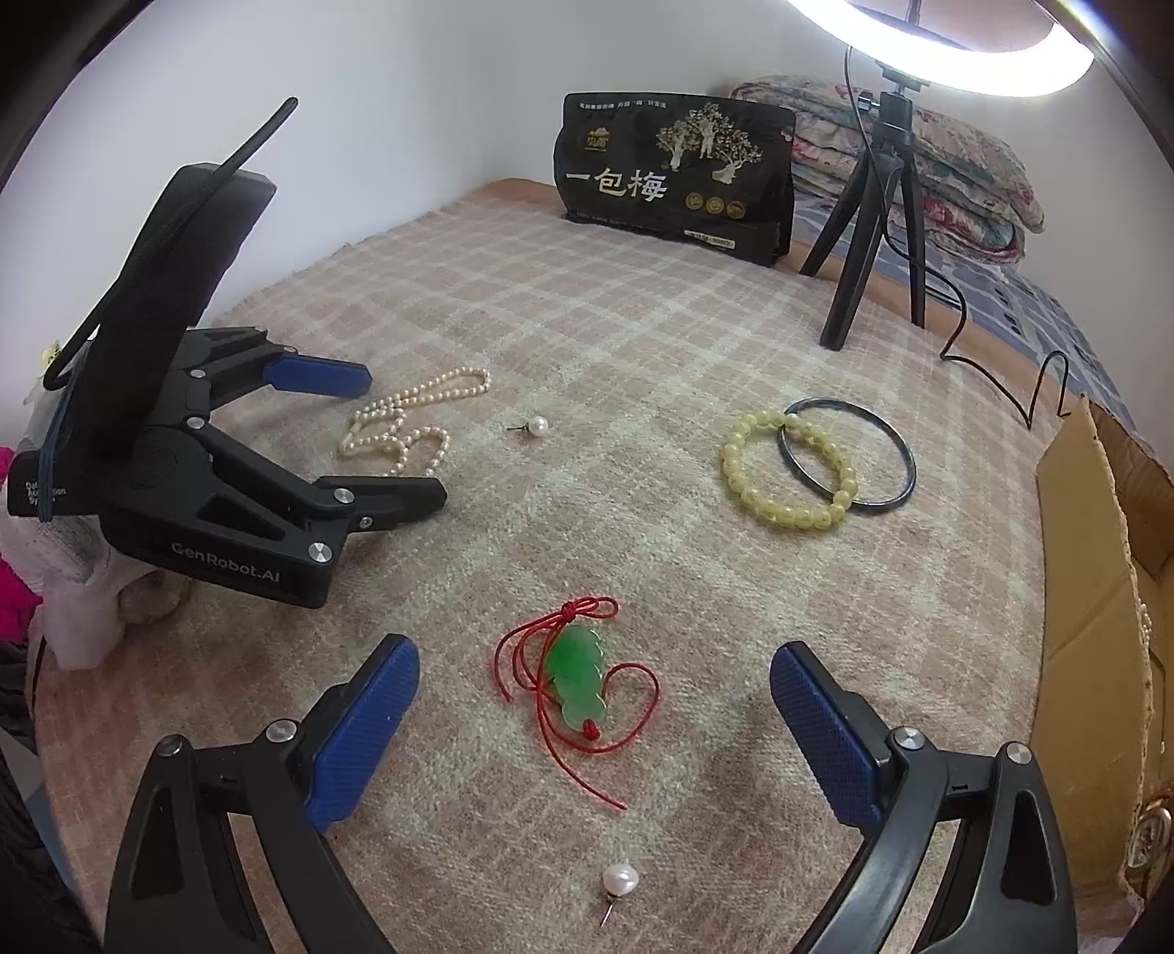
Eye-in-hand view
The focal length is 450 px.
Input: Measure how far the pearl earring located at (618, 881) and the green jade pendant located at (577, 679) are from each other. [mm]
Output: approx. 59 millimetres
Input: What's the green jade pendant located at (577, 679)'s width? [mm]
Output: approx. 16 millimetres
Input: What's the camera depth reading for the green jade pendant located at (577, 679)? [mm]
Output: approx. 120 millimetres
